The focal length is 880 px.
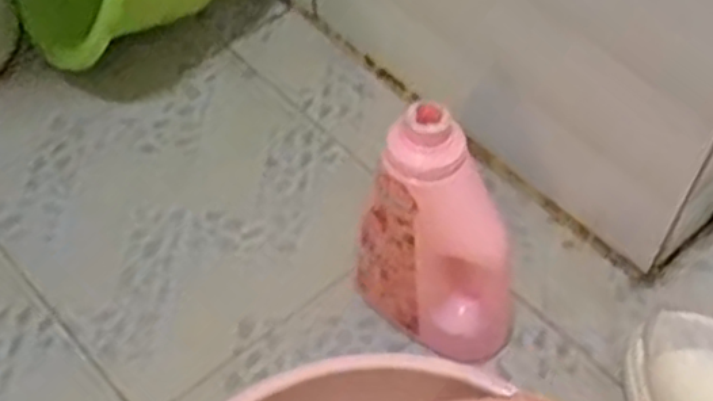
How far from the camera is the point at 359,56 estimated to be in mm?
917

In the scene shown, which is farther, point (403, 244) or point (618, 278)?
point (618, 278)

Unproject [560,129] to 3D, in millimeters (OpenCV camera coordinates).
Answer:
(172, -60, 736)

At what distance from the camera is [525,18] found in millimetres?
702

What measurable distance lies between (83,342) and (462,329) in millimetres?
305

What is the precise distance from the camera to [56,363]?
2.329 feet

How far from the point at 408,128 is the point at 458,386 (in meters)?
0.173

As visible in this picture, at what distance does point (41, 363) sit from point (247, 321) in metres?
0.163

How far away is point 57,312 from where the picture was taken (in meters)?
0.739

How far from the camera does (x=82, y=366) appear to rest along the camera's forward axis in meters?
0.709

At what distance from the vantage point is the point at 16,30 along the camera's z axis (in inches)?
34.26

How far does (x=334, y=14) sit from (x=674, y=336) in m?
0.470

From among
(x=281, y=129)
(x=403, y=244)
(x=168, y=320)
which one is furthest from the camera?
(x=281, y=129)

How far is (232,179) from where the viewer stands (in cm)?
82.3

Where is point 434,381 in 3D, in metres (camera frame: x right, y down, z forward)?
(0.050, 0.117, 0.570)

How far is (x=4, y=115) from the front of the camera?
2.791ft

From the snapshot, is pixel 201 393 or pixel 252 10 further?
pixel 252 10

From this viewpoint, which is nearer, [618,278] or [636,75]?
[636,75]

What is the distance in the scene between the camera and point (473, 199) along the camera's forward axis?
2.041ft

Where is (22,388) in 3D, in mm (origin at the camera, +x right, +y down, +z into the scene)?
(-258, 145, 698)

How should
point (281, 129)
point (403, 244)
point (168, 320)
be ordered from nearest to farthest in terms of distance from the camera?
point (403, 244) → point (168, 320) → point (281, 129)

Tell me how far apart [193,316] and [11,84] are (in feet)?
1.036

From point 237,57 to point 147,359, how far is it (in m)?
0.336
